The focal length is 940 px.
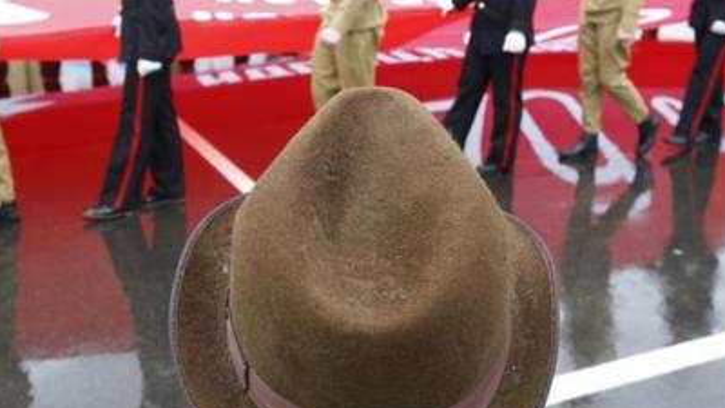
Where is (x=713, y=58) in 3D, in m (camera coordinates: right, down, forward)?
(2.53, -1.05, 6.84)

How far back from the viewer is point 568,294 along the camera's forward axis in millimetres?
4509

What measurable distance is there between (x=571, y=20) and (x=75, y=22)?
13.5ft

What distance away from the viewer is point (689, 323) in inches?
166

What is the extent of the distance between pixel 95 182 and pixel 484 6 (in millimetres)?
2709

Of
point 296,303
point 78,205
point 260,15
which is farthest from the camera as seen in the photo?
point 260,15

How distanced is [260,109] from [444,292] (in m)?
6.57

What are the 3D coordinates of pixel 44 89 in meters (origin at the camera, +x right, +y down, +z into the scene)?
(-2.87, -1.03, 8.38)

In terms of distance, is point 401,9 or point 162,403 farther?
point 401,9

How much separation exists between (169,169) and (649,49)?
21.9 ft

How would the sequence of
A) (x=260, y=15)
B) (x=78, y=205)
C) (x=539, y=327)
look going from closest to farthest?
(x=539, y=327), (x=78, y=205), (x=260, y=15)

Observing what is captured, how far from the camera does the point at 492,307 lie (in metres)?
1.02

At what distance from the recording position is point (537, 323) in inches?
51.3

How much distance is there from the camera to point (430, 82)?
868 centimetres

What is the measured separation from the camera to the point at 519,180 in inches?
245

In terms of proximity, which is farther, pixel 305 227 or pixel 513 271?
pixel 513 271

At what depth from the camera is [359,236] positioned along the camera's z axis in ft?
3.31

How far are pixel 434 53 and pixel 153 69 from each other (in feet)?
16.3

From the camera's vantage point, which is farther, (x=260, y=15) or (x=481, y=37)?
(x=260, y=15)

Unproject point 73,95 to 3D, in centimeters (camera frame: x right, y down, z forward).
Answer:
(-240, -90, 770)

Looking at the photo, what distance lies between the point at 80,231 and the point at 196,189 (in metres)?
0.89

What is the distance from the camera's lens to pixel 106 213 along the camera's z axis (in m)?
5.23

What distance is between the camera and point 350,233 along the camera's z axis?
1.01m
